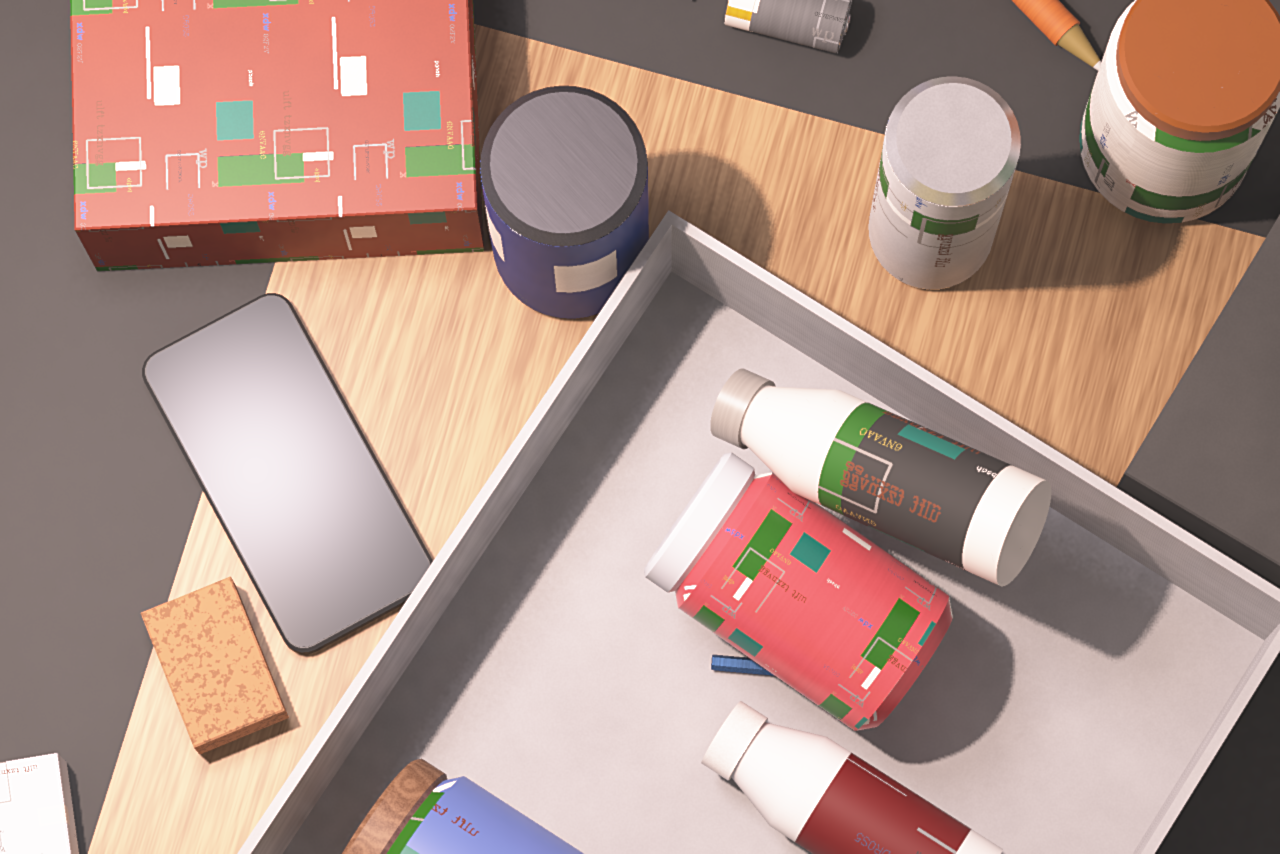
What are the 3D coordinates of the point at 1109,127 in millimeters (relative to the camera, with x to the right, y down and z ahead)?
(190, -121, 1564)

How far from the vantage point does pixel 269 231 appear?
5.211 feet

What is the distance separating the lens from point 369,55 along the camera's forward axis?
1.587 meters

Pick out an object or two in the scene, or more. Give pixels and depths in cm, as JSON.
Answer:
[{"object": "can", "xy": [565, 198], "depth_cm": 151.4}, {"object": "jar", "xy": [801, 593], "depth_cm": 152.2}]

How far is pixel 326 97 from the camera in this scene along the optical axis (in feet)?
5.193

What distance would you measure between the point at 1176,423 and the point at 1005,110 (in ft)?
0.487

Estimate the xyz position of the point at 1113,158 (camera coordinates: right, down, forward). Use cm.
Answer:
(19.5, -11.0, 158.5)

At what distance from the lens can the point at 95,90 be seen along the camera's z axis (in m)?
1.584

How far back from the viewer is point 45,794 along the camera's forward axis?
5.112 feet

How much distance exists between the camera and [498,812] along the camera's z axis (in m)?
1.516

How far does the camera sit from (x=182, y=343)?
161.9 centimetres

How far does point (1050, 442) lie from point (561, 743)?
241 mm

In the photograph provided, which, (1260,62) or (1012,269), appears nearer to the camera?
(1260,62)

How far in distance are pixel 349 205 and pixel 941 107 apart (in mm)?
247

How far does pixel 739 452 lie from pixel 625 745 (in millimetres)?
132

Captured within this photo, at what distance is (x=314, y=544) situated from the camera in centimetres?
160.0
